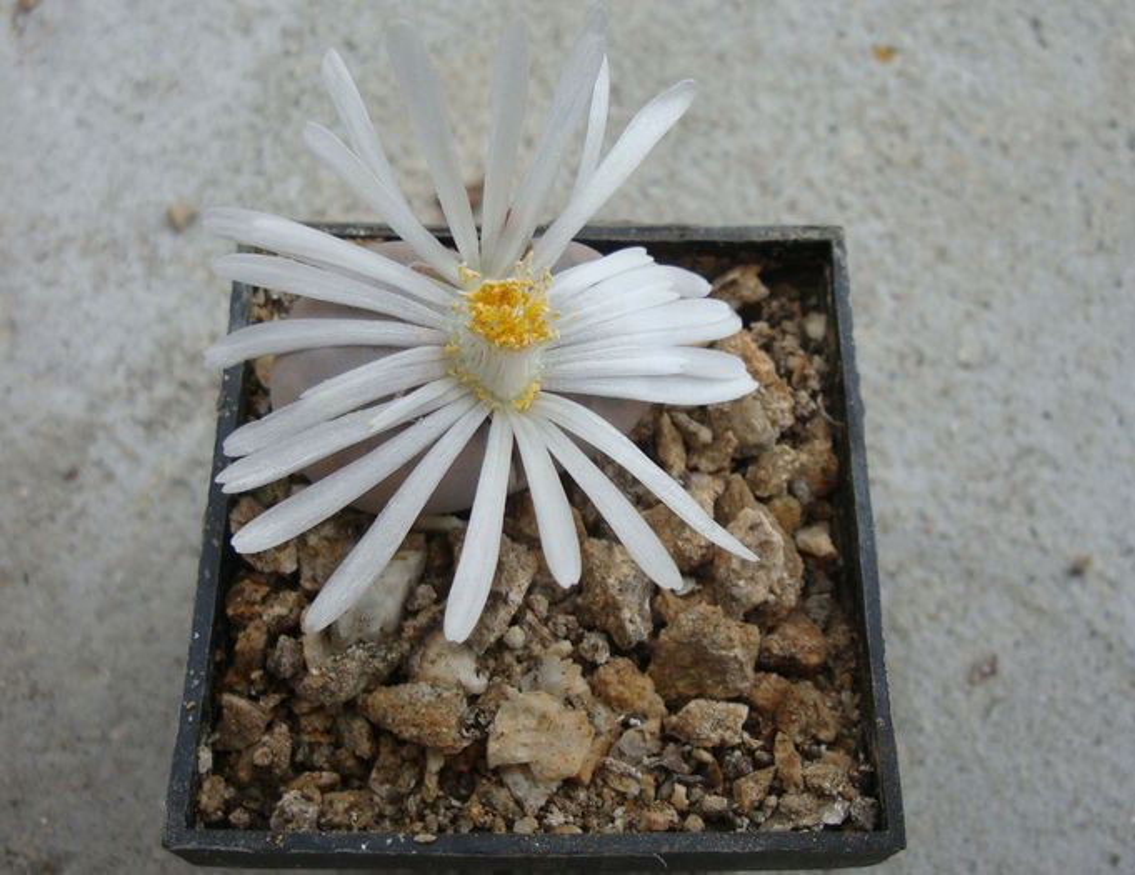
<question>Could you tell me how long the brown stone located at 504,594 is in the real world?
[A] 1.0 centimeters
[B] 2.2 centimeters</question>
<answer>[A] 1.0 centimeters</answer>
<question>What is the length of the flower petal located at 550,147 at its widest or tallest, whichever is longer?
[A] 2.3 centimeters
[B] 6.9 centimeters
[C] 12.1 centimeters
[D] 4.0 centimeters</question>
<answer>[A] 2.3 centimeters</answer>
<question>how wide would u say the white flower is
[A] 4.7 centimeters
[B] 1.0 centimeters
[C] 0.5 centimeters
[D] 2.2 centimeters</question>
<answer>[A] 4.7 centimeters</answer>
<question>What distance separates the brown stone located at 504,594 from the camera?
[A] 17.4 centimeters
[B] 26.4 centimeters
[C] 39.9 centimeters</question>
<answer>[A] 17.4 centimeters</answer>
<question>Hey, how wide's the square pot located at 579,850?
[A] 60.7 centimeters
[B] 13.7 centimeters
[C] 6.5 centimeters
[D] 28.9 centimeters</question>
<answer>[C] 6.5 centimeters</answer>
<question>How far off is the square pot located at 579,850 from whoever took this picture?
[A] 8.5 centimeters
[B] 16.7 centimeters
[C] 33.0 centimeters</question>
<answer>[B] 16.7 centimeters</answer>
